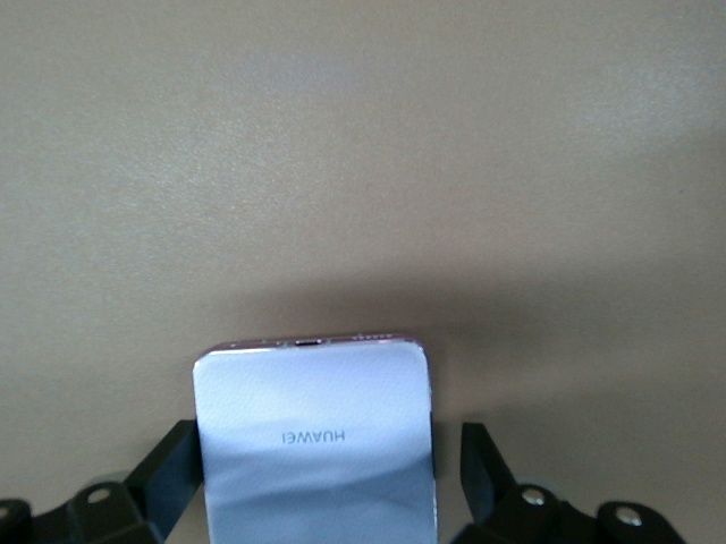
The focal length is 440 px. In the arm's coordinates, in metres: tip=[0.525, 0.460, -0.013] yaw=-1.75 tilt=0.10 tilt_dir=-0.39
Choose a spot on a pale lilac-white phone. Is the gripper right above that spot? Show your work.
Pale lilac-white phone: at (314, 431)
Where the gripper would land: (337, 433)
Gap right in the picture ≈ -0.005 m
Gap up in the picture ≈ 0.012 m
Picture right, in the arm's axes = (cos(yaw), sin(yaw)) = (cos(-1.75), sin(-1.75)) = (-0.178, -0.984)
Picture up, in the arm's axes = (-sin(yaw), cos(yaw)) = (0.984, -0.178)
Move = gap right × picture right + gap up × picture up = -0.005 × (-0.178, -0.984) + 0.012 × (0.984, -0.178) = (0.013, 0.003) m
Goal = tip + move = (0.525, 0.460) + (0.013, 0.003) = (0.538, 0.463) m
Length of the move = √(0.013² + 0.003²) = 0.013 m
Lined up (within 0.02 m)? 0.013 < 0.02, so yes
